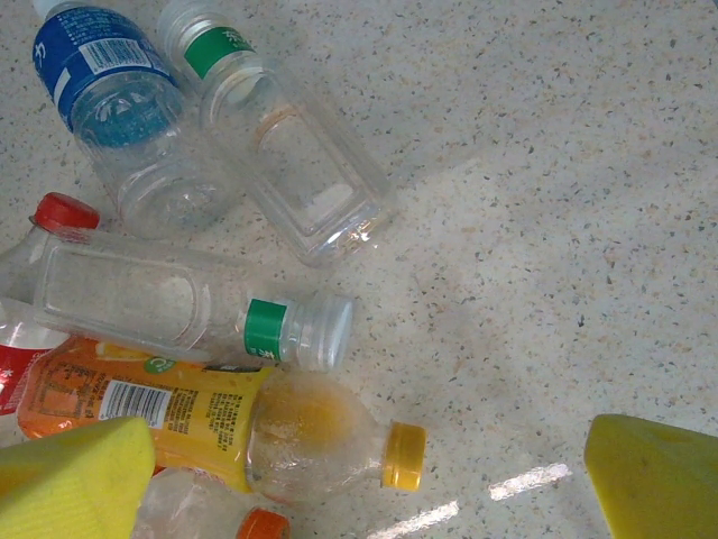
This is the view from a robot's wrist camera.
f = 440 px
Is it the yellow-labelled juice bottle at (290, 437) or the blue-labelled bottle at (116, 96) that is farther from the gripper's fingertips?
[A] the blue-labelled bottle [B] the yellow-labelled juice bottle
[A] the blue-labelled bottle

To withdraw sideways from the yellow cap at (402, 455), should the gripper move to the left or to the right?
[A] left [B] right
[A] left

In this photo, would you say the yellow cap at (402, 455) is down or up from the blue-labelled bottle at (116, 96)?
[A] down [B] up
[A] down

